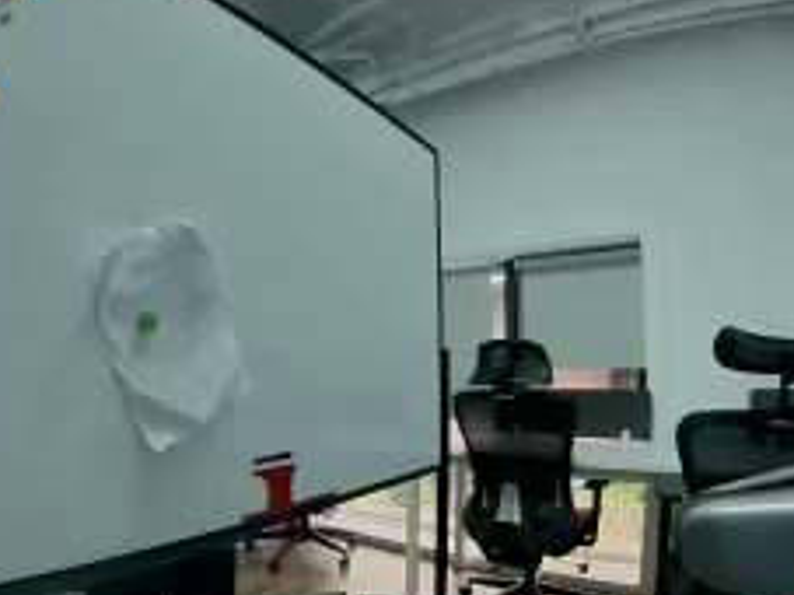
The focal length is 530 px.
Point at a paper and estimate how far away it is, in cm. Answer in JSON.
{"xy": [162, 313], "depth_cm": 70.8}
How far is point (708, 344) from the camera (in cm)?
218.8
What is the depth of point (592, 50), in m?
2.595
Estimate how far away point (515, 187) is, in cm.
289.6
